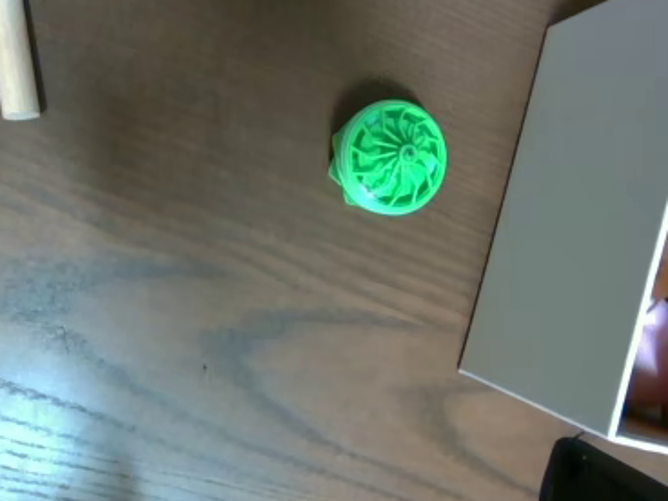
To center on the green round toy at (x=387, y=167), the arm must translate right.
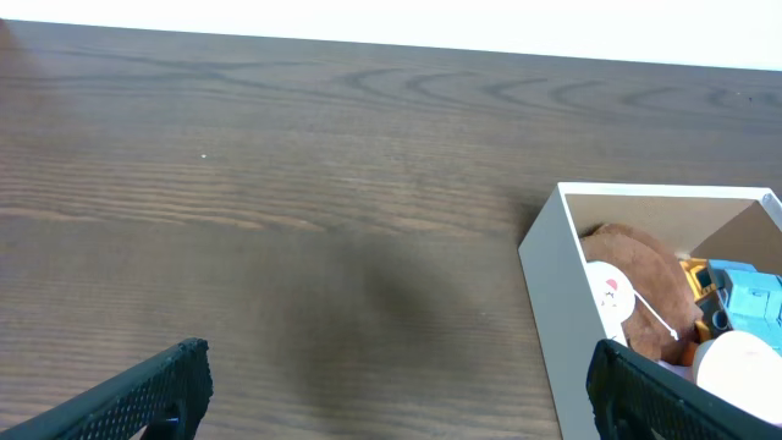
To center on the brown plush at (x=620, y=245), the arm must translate right.
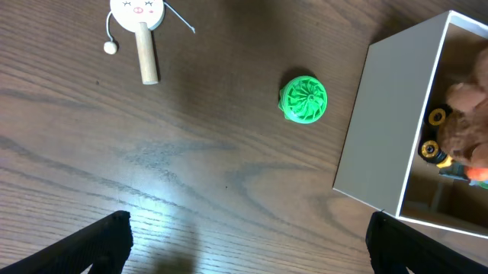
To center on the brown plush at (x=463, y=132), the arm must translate right.
